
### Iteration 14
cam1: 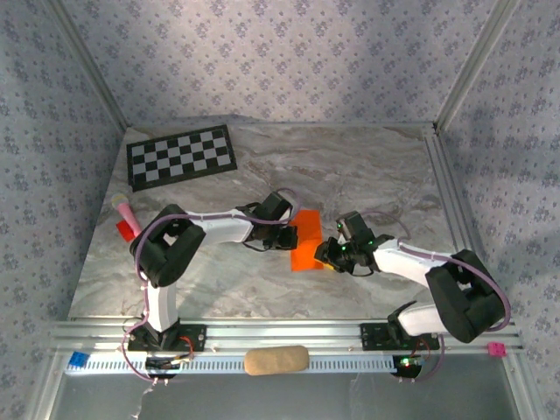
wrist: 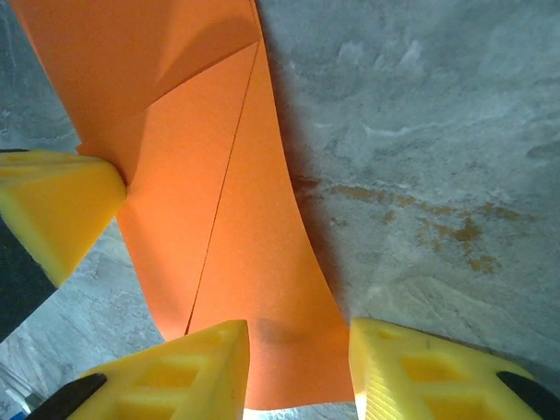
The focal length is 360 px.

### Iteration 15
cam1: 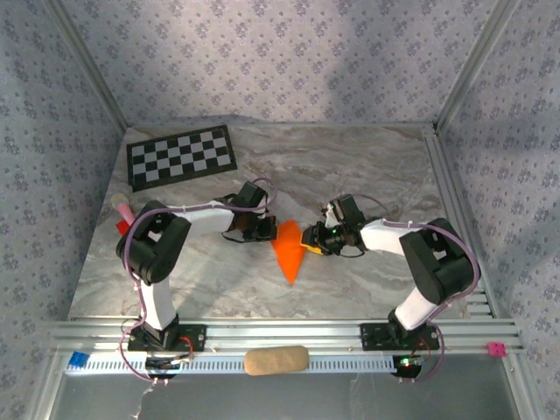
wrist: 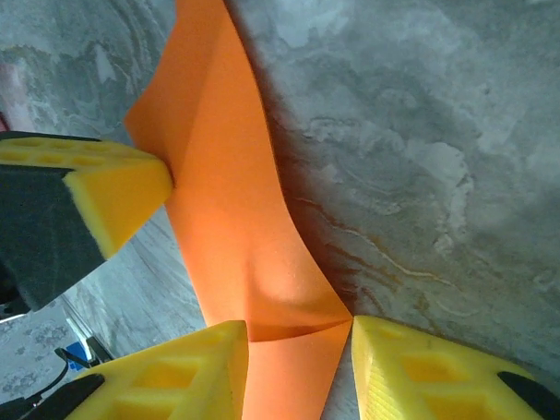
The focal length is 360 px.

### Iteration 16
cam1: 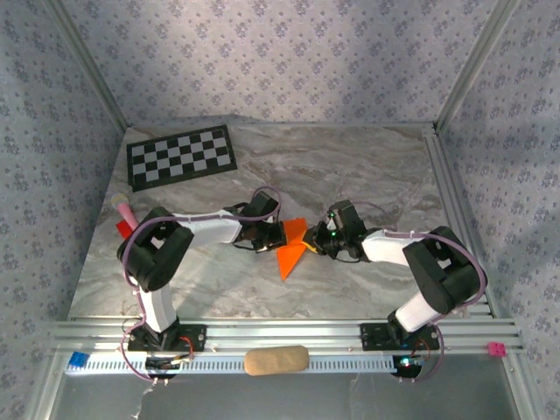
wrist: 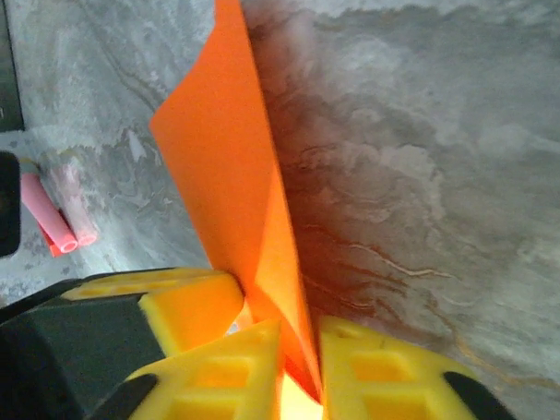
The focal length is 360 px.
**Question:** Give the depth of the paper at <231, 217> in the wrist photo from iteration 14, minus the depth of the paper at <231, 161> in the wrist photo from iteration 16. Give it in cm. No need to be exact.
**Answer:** -2cm

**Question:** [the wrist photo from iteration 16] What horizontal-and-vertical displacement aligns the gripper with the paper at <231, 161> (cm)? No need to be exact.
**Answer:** left 2cm; up 3cm

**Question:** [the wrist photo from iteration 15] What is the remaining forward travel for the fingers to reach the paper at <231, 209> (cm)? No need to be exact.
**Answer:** roughly 4cm

